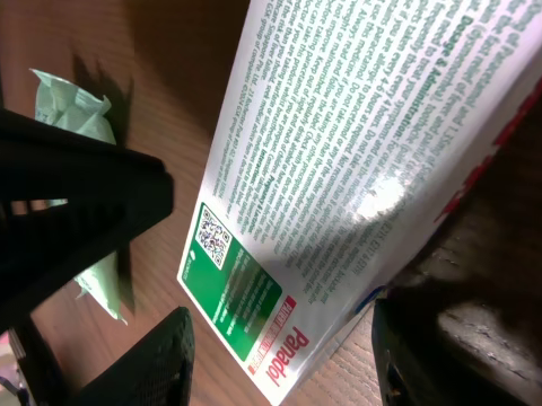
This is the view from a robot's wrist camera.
- Robot, how far forward along the gripper's pointing direction is the pale green packet seen at (69, 108) from your fingertips?
- 0.111 meters
- The box seen at (385, 88): lateral and vertical shift needed to align the TCP?
- right: 0.020 meters, up: 0.062 meters
- To line the hand up with the pale green packet seen at (69, 108), how far left or right, and how far up or down?
- left: 0.103 meters, up: 0.038 meters
